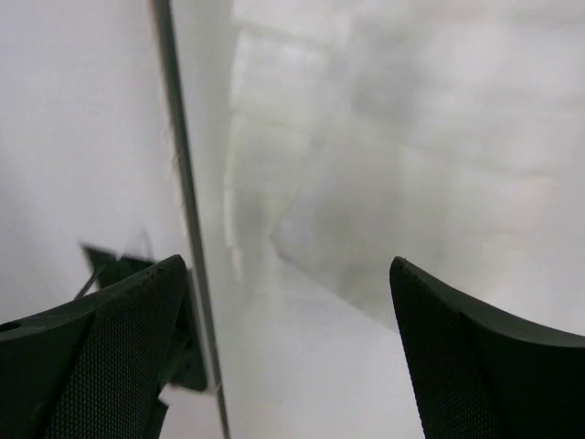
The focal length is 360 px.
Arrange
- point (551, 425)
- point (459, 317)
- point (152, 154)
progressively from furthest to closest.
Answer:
1. point (152, 154)
2. point (459, 317)
3. point (551, 425)

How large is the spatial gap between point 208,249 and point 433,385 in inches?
10.29

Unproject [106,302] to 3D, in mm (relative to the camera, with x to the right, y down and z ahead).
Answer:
(-50, 22, 92)

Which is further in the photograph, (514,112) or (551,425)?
(514,112)

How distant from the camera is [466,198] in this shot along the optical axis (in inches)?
9.58

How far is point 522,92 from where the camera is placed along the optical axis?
8.02 inches

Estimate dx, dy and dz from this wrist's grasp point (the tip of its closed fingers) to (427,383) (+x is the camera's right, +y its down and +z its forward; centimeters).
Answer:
(4.3, 2.9, -4.6)

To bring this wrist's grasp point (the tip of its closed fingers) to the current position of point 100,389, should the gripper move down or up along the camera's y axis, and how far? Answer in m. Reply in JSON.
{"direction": "down", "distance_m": 0.022}

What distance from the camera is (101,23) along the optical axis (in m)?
0.24

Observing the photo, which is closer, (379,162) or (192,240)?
(379,162)

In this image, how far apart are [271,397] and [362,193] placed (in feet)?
0.97

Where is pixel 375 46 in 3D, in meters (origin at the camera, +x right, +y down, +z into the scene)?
(0.044, -0.101, 0.210)

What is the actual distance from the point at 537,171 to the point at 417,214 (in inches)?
3.10

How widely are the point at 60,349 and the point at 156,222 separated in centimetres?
26.4

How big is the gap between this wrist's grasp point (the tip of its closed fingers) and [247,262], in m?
0.17

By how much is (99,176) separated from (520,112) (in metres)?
0.32

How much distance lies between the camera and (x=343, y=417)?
0.41 meters

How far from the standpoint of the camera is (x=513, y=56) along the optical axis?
0.20 m

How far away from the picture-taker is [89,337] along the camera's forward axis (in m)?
0.08

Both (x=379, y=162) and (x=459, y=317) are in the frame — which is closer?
(x=459, y=317)

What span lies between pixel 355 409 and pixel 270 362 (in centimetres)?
10.9

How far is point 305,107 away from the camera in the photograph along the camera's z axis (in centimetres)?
23.8

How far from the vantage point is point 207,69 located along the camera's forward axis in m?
0.24

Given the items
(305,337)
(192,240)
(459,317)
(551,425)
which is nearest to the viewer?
(551,425)

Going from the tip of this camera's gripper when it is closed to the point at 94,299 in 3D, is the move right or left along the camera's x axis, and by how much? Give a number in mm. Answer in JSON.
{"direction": "left", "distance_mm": 49}

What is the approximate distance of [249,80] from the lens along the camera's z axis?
9.19 inches

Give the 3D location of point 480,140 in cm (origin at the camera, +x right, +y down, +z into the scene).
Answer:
(11.2, -4.8, 22.2)
